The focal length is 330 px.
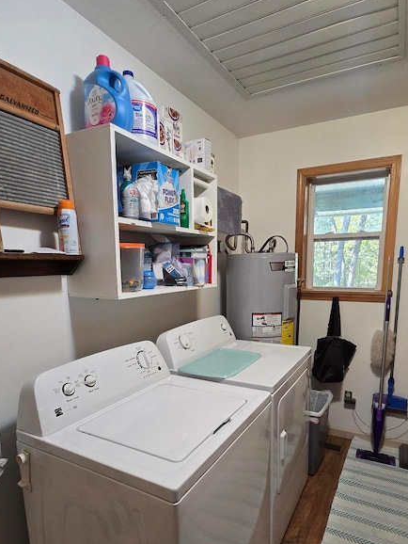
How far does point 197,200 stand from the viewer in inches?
71.2

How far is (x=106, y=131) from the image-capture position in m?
1.28

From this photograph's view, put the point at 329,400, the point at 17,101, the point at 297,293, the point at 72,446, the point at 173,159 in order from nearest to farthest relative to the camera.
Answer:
the point at 72,446
the point at 17,101
the point at 173,159
the point at 329,400
the point at 297,293

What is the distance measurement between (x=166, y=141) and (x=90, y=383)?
1.13m

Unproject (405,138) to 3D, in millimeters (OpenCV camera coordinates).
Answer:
(1383, -883, 2355)

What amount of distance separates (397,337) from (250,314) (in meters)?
1.13

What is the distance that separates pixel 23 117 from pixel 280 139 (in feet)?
6.59

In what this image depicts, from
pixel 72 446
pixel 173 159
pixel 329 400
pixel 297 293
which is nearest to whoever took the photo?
pixel 72 446

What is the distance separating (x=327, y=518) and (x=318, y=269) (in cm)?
180

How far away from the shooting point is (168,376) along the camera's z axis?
150cm

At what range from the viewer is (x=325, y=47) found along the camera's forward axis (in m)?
1.75

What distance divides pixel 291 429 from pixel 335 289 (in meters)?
1.42

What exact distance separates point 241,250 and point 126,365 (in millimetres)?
1770

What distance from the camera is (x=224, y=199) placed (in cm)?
255

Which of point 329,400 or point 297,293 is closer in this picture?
point 329,400

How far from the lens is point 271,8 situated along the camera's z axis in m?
1.51

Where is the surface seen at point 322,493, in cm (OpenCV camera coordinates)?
(76, 141, 187)

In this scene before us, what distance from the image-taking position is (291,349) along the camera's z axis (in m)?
1.90

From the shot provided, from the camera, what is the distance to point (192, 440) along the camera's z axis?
3.00ft

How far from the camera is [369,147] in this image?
97.1 inches

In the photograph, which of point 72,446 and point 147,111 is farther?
point 147,111

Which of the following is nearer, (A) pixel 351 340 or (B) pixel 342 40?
(B) pixel 342 40

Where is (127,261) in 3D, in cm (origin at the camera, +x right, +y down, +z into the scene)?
(-32, -3, 145)
